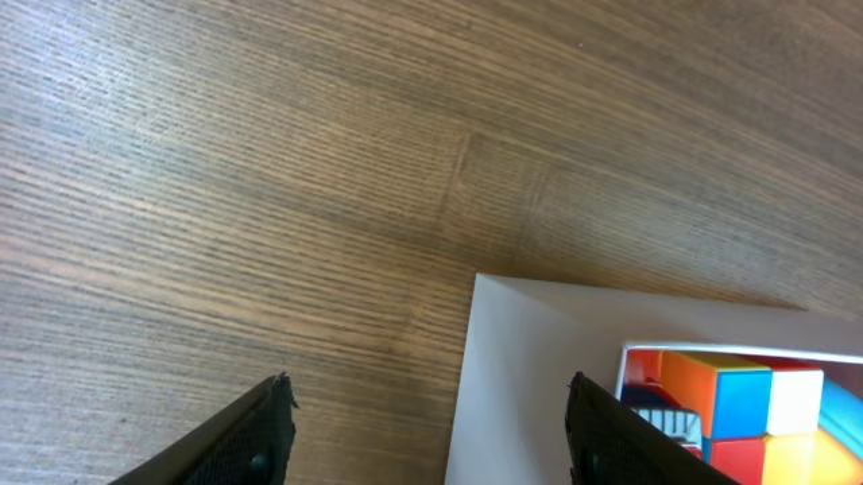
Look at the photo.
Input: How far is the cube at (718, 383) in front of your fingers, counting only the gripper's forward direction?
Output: 4.2 cm
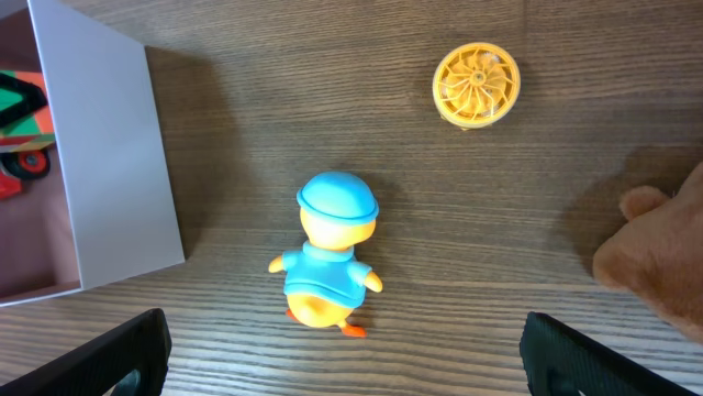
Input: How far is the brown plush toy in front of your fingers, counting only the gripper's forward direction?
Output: 7.8 cm
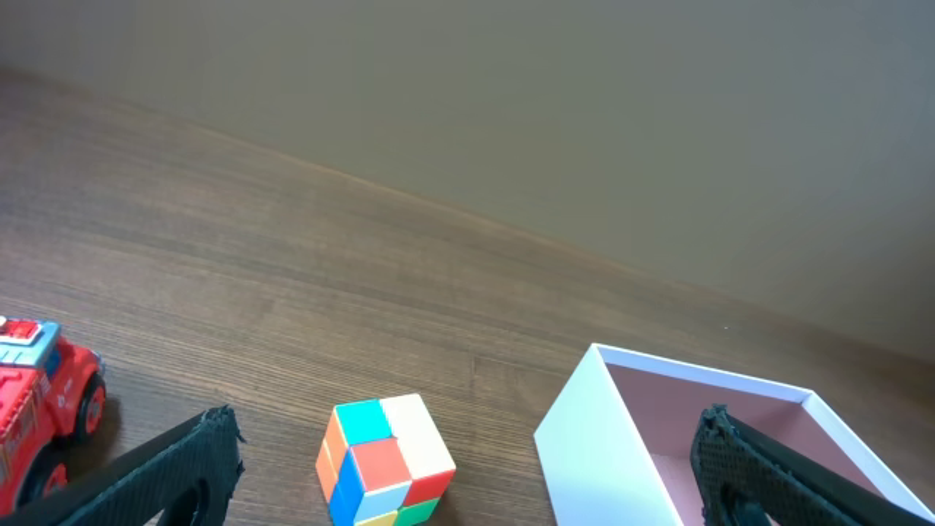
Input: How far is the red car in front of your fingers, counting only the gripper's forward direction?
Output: 7.7 cm
